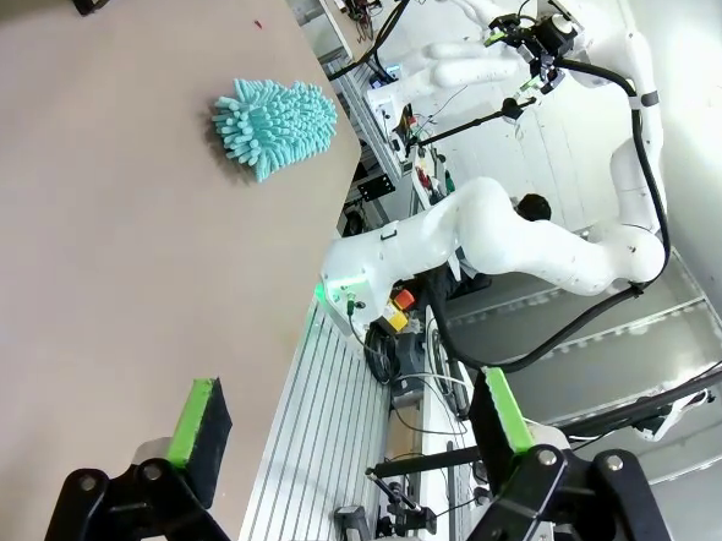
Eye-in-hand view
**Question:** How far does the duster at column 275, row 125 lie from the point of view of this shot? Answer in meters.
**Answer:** 0.466 m

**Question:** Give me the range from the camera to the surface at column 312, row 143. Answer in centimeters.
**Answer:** 59.2 cm

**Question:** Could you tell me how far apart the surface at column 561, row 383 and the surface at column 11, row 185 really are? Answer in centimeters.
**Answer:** 321.6 cm

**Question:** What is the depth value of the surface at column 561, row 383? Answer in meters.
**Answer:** 2.852 m

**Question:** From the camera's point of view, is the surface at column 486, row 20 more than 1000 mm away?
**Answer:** yes

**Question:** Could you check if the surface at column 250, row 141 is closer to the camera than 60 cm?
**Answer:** yes

